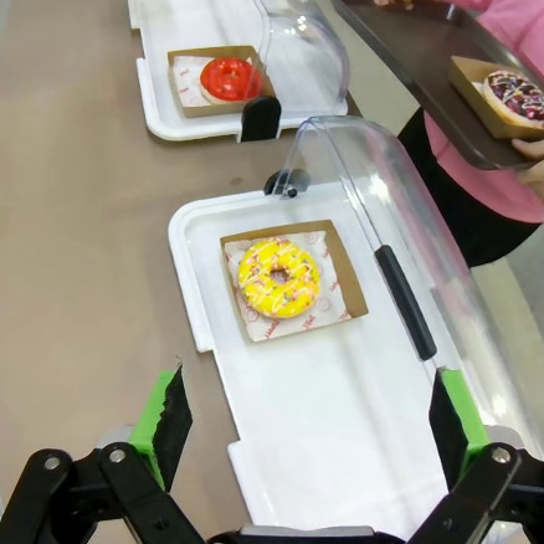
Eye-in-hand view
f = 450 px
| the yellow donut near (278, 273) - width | 9.0 centimeters. |
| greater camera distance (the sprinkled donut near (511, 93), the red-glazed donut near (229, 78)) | The red-glazed donut. |
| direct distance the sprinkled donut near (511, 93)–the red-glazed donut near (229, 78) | 39.8 centimeters. |
